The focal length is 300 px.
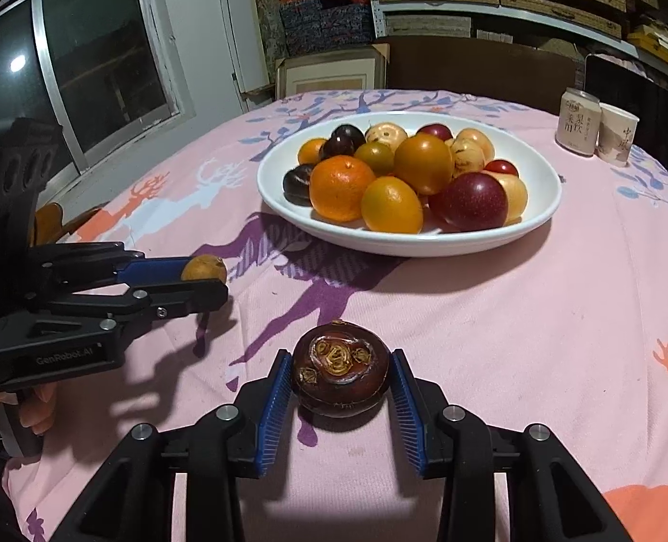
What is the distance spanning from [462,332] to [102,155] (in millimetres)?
1451

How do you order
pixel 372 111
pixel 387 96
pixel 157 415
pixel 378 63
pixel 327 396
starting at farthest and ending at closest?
pixel 378 63
pixel 387 96
pixel 372 111
pixel 157 415
pixel 327 396

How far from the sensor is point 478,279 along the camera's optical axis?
0.161 meters

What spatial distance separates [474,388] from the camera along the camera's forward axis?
11.6 centimetres

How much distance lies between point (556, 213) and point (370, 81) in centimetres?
124.7

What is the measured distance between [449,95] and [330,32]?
118.4 centimetres

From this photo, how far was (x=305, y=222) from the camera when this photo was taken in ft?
0.541

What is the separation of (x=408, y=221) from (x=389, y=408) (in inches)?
3.87

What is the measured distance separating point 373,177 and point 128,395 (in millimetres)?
213

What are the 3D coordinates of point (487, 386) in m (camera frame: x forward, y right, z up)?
(0.115, 0.071, -0.053)

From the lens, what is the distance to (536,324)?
13.1 cm

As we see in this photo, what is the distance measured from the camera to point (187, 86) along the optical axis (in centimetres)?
107.9

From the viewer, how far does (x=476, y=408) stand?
0.109 m

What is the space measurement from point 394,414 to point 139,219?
0.337 m

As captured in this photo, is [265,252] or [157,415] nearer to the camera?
[157,415]

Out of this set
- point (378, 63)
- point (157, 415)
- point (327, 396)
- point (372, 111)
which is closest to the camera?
point (327, 396)

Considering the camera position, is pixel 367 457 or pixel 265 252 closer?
pixel 367 457

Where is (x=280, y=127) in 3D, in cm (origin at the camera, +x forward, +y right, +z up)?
(44.3, -8.9, 23.7)

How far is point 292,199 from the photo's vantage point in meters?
0.223

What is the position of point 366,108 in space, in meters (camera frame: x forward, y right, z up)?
(0.469, 0.055, 0.292)

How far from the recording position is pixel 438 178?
16.2cm

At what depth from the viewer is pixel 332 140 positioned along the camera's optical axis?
0.223 meters

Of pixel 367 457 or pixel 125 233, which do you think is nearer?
pixel 367 457
